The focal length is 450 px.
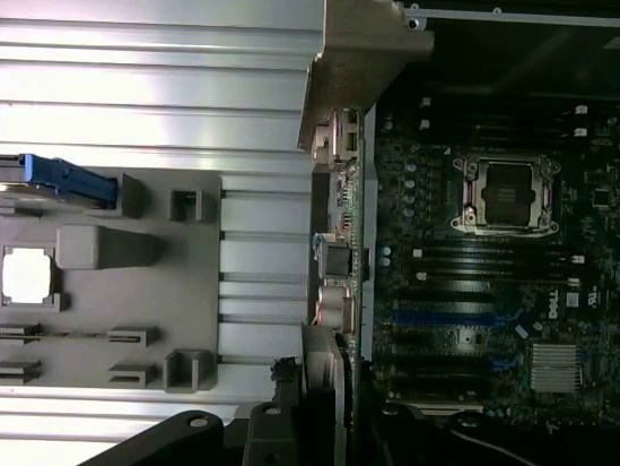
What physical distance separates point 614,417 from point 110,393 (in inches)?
18.86

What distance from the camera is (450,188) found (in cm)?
41.6

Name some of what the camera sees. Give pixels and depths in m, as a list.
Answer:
- motherboard (503, 267): 0.413 m
- gpu (339, 267): 0.141 m

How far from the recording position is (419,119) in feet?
1.354

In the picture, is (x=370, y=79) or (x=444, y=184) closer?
(x=370, y=79)

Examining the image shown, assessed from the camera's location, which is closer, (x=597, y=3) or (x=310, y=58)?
(x=597, y=3)

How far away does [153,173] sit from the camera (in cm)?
42.2

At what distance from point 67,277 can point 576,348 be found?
18.88 inches

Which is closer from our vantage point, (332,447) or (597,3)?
(332,447)

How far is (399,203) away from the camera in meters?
0.414

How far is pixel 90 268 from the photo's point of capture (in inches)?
10.89

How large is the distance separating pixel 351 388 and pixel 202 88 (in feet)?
1.240

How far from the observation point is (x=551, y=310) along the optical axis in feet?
1.360

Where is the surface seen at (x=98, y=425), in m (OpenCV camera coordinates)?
(-0.204, 0.186, 0.414)

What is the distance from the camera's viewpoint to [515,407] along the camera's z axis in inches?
16.15

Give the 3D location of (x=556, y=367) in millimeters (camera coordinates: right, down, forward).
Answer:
(225, 123, 406)

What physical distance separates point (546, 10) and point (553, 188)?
0.633 ft

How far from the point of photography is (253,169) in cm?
42.8
